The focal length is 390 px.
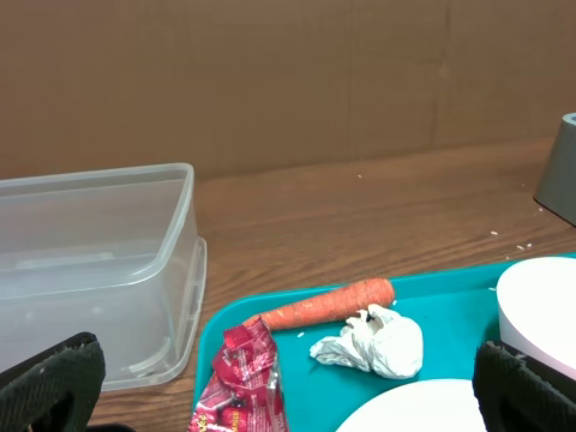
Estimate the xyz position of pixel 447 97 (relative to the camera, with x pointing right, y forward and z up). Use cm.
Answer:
(25.1, 61.2, 18.7)

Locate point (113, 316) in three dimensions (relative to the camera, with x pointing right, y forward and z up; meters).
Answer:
(-0.110, 0.245, -0.063)

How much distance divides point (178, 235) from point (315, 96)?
1.245 feet

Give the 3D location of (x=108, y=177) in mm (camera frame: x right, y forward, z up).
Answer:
(-175, 380, 38)

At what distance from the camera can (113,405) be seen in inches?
10.95

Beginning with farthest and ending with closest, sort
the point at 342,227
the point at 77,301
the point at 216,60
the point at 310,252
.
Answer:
the point at 216,60
the point at 342,227
the point at 310,252
the point at 77,301

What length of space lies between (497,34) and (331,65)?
0.838ft

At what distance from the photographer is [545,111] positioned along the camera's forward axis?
0.65 meters

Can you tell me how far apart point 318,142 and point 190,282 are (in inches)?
13.63

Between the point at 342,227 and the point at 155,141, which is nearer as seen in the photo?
the point at 342,227

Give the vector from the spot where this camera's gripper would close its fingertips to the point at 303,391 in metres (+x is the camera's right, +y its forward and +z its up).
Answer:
(0.011, 0.178, -0.090)

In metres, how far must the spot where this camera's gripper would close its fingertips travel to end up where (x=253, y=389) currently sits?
0.17

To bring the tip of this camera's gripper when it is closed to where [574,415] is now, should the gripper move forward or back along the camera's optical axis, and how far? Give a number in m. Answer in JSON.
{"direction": "back", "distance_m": 0.032}

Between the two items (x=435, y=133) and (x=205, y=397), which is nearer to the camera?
(x=205, y=397)

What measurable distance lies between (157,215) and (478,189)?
412 millimetres

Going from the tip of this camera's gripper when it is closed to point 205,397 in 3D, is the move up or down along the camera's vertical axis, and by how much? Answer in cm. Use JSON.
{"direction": "down", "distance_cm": 8.3}

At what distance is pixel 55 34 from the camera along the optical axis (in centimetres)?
50.0

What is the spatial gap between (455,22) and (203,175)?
1.435 feet

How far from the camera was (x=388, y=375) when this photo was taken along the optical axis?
25.6 centimetres

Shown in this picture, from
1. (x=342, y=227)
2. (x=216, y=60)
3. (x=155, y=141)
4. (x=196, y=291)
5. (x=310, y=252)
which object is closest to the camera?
(x=196, y=291)

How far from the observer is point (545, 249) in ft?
1.31

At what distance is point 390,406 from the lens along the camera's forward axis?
241 mm

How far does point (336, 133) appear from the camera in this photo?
614 mm

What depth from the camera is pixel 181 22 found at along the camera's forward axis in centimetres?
51.2

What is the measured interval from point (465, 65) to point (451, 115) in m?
0.08

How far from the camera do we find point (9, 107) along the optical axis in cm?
53.4

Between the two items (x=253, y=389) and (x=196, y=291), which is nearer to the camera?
(x=253, y=389)
